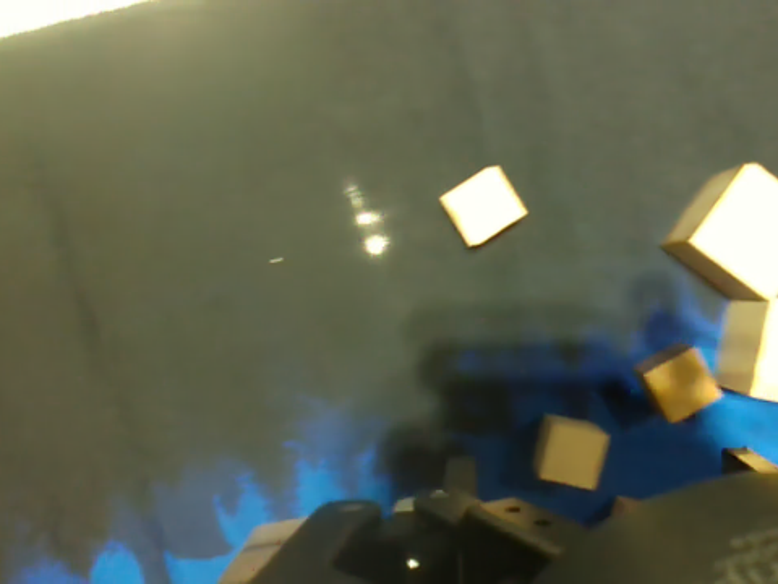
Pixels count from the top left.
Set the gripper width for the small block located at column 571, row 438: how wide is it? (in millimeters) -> 34 millimeters.
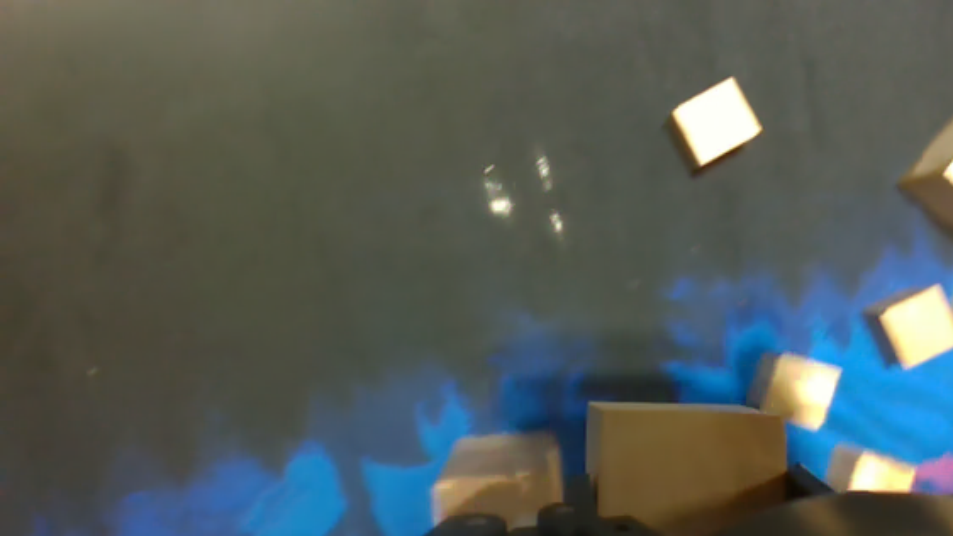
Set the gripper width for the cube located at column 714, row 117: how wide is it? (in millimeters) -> 35 millimeters.
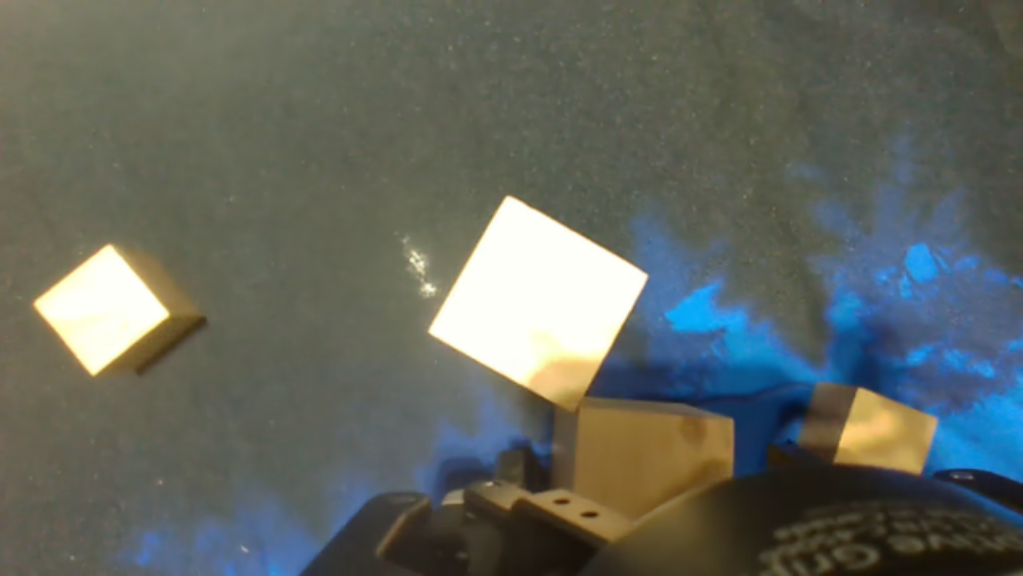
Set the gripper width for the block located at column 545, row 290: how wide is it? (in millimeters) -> 50 millimeters.
